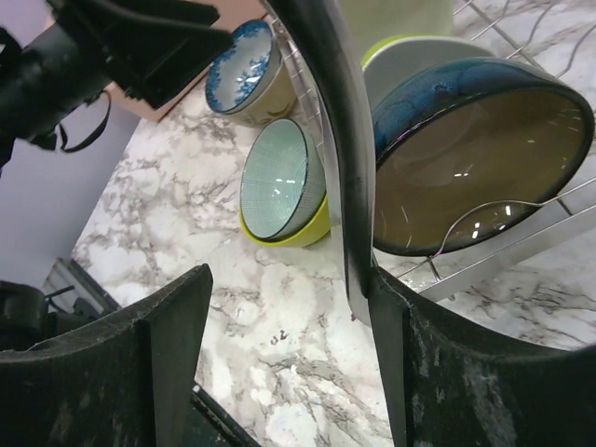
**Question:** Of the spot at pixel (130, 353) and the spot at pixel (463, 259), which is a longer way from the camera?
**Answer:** The spot at pixel (463, 259)

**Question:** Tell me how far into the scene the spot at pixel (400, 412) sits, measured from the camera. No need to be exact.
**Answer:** 10 centimeters

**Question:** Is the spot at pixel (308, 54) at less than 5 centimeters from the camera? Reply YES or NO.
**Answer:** NO

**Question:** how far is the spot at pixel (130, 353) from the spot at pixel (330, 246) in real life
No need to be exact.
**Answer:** 28 centimeters

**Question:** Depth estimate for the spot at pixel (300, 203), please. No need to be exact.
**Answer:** 31 centimeters

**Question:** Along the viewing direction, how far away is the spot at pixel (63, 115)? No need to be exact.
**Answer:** 32 centimeters

